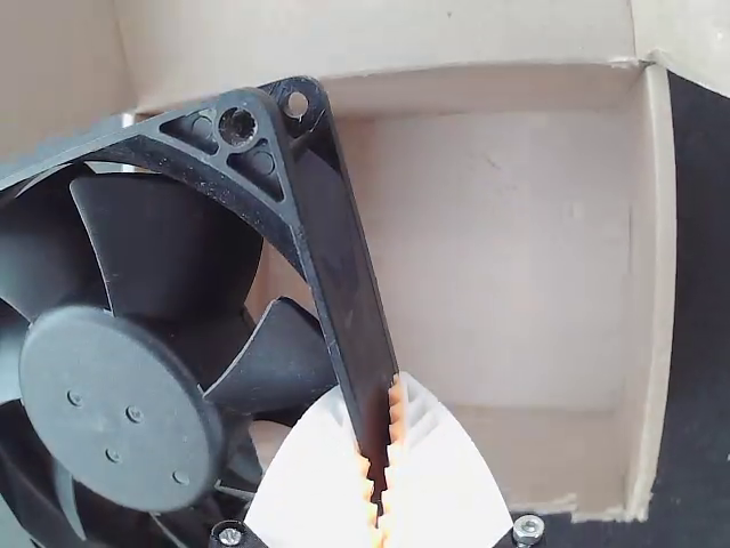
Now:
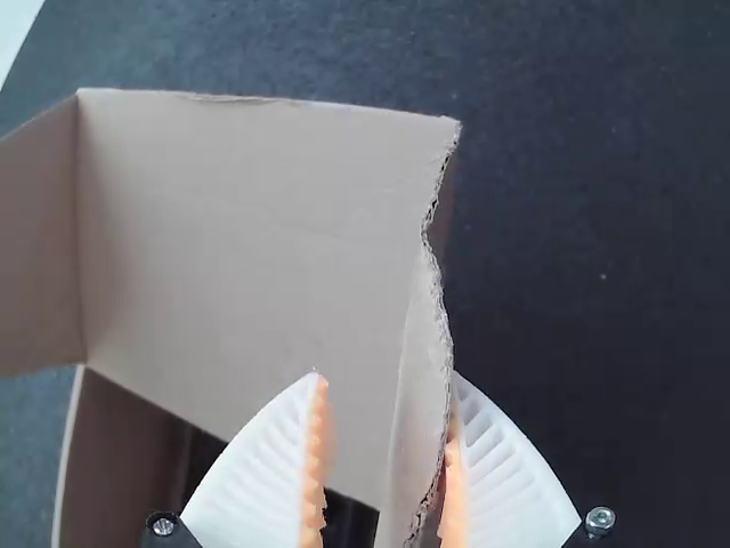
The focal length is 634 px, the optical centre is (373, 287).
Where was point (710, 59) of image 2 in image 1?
out of view
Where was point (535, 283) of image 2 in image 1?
out of view
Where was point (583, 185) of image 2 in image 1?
out of view
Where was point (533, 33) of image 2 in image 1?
out of view
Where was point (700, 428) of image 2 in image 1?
out of view
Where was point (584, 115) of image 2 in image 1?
out of view
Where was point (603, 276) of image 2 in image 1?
out of view
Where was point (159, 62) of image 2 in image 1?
out of view
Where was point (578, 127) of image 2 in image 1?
out of view
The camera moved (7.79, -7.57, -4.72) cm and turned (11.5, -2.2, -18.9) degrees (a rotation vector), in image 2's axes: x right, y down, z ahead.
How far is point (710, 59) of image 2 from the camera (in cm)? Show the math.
Match in image 1: out of view, so can't triangulate
Depth by eye ~ 26.1 cm
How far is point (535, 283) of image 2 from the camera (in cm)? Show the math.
Match in image 1: out of view, so can't triangulate
Depth by eye ~ 28.1 cm
